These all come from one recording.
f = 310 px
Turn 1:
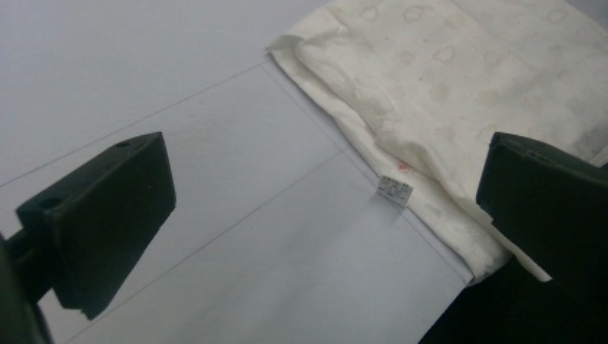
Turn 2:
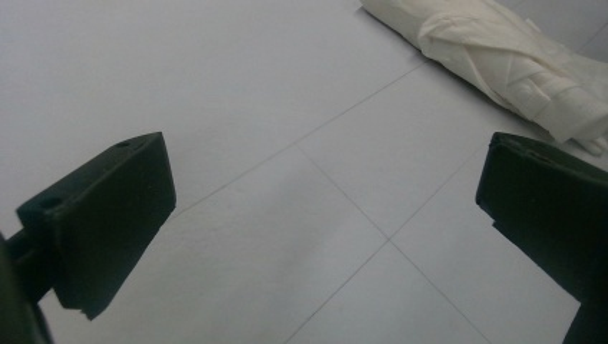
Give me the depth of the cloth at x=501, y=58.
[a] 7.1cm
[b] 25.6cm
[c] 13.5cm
b
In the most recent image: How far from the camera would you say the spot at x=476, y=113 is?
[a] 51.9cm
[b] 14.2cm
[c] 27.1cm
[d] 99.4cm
c
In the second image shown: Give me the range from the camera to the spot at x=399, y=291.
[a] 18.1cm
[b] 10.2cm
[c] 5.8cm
a
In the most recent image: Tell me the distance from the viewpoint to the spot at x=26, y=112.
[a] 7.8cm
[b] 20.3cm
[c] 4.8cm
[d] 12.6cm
b
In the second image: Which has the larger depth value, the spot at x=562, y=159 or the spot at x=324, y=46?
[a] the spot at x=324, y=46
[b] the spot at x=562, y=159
a
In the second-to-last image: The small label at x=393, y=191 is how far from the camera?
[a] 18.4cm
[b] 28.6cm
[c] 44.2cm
a
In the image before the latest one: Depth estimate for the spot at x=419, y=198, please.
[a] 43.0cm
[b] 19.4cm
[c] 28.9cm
b
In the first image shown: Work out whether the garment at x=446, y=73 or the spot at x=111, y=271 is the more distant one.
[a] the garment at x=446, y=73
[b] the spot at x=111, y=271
a
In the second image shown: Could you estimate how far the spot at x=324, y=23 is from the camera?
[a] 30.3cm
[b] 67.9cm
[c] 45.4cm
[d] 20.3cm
a
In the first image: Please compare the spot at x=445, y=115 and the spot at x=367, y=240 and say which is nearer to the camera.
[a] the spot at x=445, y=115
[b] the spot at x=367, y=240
b
